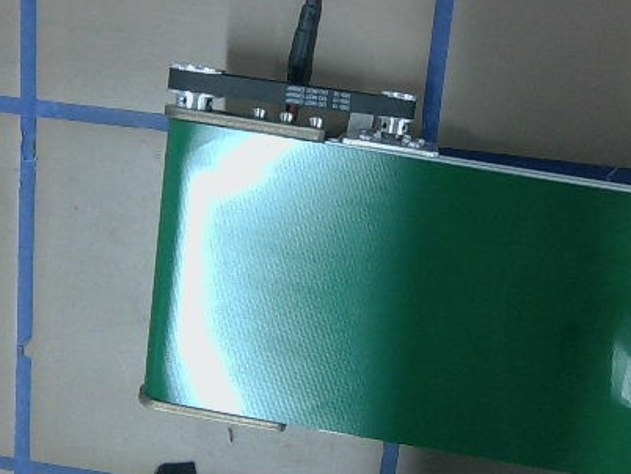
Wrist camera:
### What depth would a depth sensor at the camera report for the spot at pixel (x=379, y=273)?
around 35.9 cm

### Okay, how far behind the spot at pixel (x=316, y=107) does the spot at pixel (x=8, y=165) sit?
around 8.3 cm

### how far the spot at pixel (x=8, y=165) from the spot at pixel (x=526, y=206)
around 30.9 cm

### Does the spot at pixel (x=484, y=443) sit beyond the 68 cm mark from the camera? Yes or no?
no

